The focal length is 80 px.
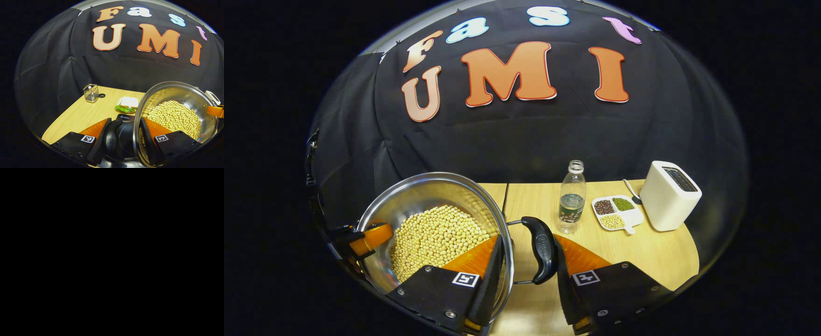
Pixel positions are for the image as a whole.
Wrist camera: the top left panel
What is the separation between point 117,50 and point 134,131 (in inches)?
23.00

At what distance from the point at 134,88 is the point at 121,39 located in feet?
1.616

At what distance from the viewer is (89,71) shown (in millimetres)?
748

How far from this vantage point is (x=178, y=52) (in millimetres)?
336

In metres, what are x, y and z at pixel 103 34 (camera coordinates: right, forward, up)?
(-0.095, 0.496, 0.477)

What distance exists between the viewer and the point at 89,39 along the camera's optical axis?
560 millimetres

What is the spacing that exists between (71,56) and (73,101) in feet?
1.776

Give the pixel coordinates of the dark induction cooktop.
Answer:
(125, 117)

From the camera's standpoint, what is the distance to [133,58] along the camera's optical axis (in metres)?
0.513

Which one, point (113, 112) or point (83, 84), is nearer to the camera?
point (113, 112)

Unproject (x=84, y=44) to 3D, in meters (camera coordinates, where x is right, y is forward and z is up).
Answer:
(-0.286, 0.603, 0.428)

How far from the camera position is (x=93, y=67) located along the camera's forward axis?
693 millimetres

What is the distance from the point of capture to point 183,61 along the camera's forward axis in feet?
1.118

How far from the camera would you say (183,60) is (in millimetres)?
342

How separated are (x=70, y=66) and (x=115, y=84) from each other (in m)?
0.512

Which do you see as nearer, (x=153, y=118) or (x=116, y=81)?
(x=153, y=118)

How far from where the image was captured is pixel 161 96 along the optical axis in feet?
0.567

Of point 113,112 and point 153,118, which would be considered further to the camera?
point 113,112
